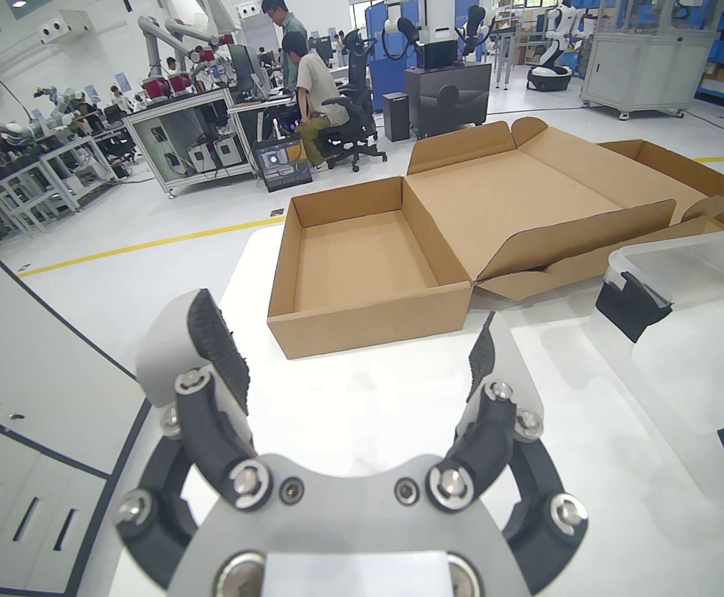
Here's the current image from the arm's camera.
Prompt: depth of point [261, 158]
In cm, please. Return JSON.
Response: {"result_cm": 256.1}

Prompt: What depth does the camera see point [517, 524] at (cm)? Return JSON.
Response: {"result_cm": 6.6}

Prompt: Looking at this photo, would you say point [129, 161] is nearer to the camera than point [284, 375]? Return JSON.
Response: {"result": false}

